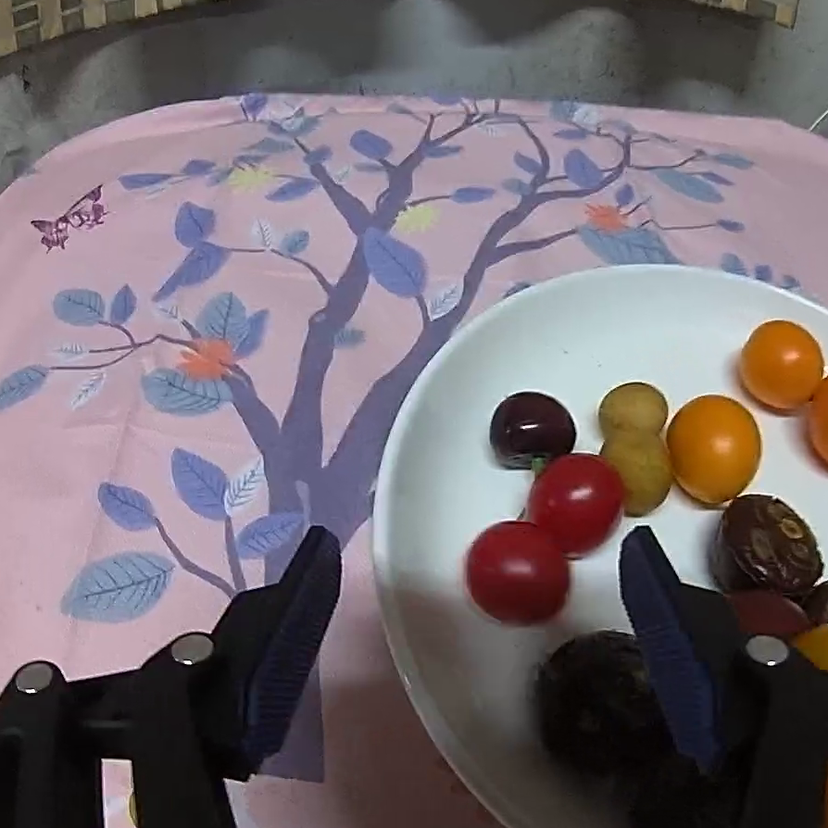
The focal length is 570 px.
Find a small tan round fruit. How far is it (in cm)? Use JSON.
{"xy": [637, 454], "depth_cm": 18.2}
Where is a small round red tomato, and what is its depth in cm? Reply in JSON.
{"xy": [514, 563], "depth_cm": 15.0}
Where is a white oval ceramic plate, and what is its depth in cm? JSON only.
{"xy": [673, 329], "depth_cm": 24.6}
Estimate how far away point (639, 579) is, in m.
0.11
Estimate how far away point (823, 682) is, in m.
0.07
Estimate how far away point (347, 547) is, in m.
0.18
